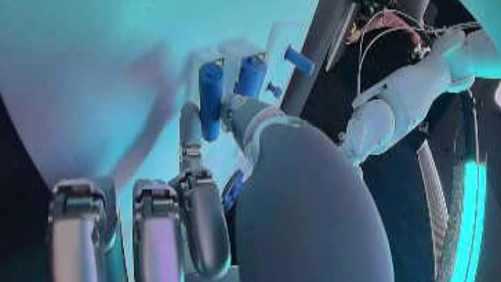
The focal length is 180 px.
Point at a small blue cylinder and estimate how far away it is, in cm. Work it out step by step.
Pixel: (253, 71)
Opposite edges: (238, 72), (262, 80)
Span in the image = √((262 − 238)² + (80 − 72)²) = 25 px
Physical span ≈ 2.2 cm
Depth = focal length × physical span ÷ span in the image = 180 × 2.2 ÷ 25 = 15.8 cm
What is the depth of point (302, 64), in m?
0.226
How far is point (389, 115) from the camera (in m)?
0.294
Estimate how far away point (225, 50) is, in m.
0.137
